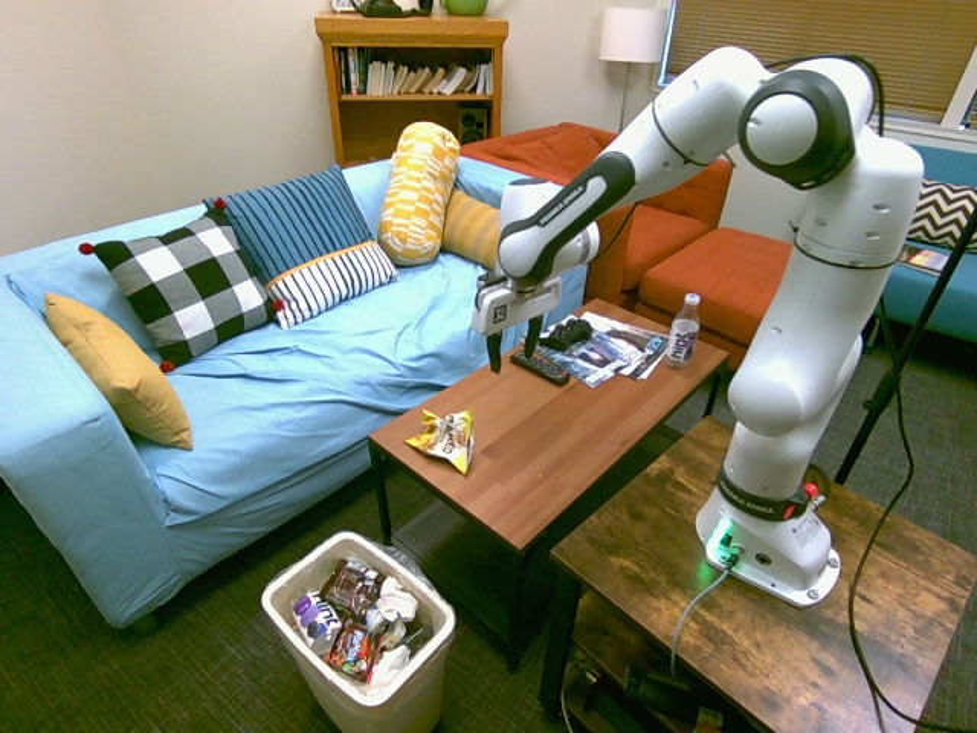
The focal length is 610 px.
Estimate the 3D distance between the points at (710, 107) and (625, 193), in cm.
13.9
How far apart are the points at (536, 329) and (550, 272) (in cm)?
25.9
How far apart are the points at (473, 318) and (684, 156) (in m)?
0.441
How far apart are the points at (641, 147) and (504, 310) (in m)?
0.382
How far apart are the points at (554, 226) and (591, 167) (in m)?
0.095
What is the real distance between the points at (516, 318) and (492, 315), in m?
0.067
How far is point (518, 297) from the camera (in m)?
1.074
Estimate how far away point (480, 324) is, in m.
1.046
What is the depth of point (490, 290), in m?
1.034
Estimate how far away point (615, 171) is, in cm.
77.3
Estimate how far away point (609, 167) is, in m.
0.776
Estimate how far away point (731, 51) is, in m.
0.683
